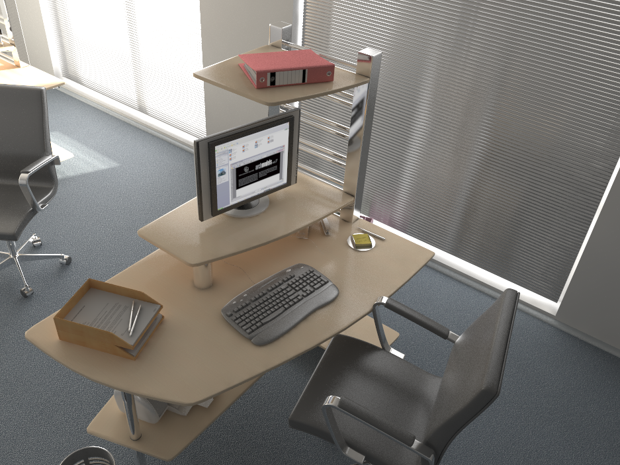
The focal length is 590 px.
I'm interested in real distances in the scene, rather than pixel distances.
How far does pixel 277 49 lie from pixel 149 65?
8.04 feet

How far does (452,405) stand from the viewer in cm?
186

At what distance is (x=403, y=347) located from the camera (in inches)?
126

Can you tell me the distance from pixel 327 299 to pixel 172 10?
9.38 feet

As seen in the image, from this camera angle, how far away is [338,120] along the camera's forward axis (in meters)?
3.80

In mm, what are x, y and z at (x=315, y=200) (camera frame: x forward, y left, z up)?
(2705, -24, 146)

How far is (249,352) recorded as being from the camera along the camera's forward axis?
2.16 m

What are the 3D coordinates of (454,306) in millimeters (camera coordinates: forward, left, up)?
(3490, -860, -440)

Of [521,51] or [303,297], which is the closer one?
[303,297]

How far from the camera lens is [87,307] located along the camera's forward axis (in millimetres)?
2194

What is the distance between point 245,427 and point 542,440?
1.41 m

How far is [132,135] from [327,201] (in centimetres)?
280

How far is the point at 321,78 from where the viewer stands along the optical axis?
91.1 inches

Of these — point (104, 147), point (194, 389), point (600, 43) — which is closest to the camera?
point (194, 389)

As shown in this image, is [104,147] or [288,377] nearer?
[288,377]

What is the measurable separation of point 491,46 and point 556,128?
53 centimetres

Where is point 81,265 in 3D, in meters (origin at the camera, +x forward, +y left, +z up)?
(3.58, 1.40, -0.20)

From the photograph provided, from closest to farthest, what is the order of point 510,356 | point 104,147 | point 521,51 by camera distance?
point 521,51 < point 510,356 < point 104,147

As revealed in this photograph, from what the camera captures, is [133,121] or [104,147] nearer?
[104,147]

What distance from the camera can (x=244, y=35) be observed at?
386cm

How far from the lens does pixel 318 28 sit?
3.56 meters

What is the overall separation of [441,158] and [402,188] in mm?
366

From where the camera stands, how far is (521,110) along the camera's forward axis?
9.97ft
